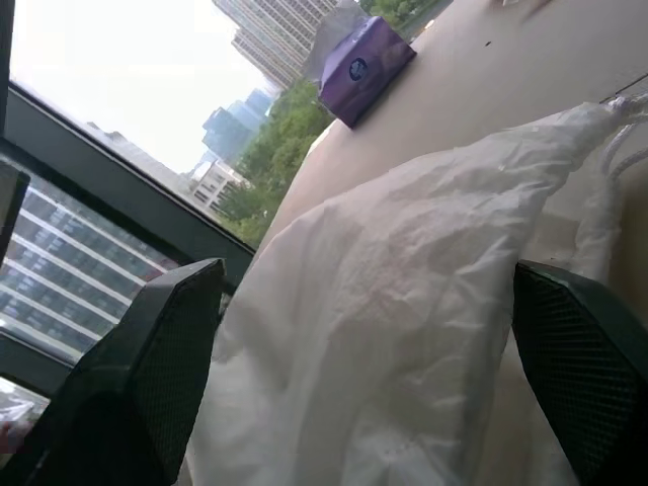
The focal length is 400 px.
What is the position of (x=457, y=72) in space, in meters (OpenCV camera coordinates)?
(0.115, -0.151, 0.348)

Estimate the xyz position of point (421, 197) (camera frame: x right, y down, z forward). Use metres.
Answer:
(0.030, -0.015, 0.128)

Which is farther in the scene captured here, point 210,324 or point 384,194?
point 384,194

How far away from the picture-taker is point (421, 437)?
77 mm

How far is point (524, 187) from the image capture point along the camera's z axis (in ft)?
0.32

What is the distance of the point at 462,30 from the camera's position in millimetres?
407

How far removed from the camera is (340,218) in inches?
6.56

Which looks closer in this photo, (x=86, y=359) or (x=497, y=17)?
(x=86, y=359)

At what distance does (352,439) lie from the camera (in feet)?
0.29

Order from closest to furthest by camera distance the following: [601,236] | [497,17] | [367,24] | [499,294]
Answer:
[499,294] → [601,236] → [497,17] → [367,24]

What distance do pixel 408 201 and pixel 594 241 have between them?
5.7 centimetres

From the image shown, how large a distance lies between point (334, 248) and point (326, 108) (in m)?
0.40

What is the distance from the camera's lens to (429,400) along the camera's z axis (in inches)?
3.14

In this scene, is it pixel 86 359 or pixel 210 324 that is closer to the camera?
pixel 86 359

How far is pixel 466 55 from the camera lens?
0.35 meters

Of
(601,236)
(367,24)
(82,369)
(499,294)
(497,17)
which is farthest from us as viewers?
(367,24)

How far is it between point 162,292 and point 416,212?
76 millimetres

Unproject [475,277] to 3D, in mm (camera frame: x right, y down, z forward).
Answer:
(32, 7, 86)

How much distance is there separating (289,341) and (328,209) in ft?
0.20

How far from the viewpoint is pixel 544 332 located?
0.08m

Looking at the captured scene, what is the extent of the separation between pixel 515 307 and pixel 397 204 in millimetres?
58

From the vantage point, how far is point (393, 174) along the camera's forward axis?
0.520 ft

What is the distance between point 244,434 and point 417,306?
0.10m
